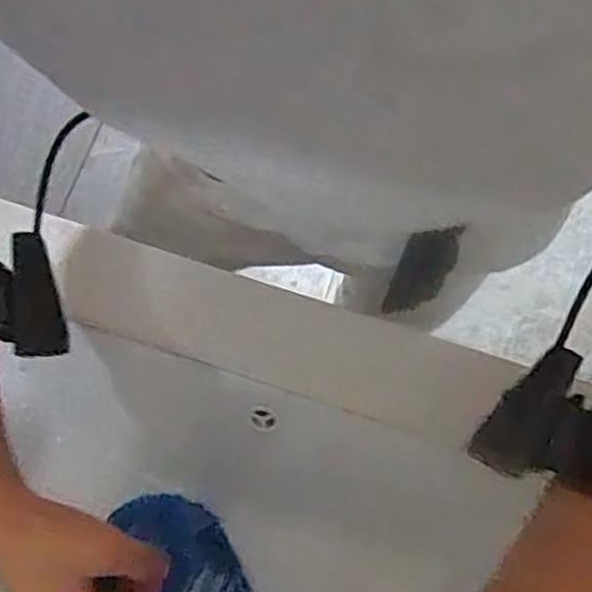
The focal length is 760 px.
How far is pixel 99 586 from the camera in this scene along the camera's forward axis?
16.84 inches

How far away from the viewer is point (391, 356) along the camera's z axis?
558 mm

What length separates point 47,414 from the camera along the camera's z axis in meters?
0.617

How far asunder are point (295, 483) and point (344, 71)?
1.165ft

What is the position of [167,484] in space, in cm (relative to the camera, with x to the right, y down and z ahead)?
(-10.6, 15.5, 61.1)

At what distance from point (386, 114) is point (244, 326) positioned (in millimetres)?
286

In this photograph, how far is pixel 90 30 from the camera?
31.3cm

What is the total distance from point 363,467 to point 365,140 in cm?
27.9

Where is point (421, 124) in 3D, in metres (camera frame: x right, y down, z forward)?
(0.053, -0.073, 0.329)

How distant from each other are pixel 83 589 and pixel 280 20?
32.4cm

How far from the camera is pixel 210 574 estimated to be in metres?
0.582

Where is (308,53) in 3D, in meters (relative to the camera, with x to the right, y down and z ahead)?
(0.005, -0.094, 0.298)

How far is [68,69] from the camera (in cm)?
34.8

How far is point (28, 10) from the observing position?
0.308 m

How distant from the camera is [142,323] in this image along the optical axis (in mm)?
571

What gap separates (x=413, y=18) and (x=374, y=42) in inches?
0.86

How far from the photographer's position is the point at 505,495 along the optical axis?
49.7cm
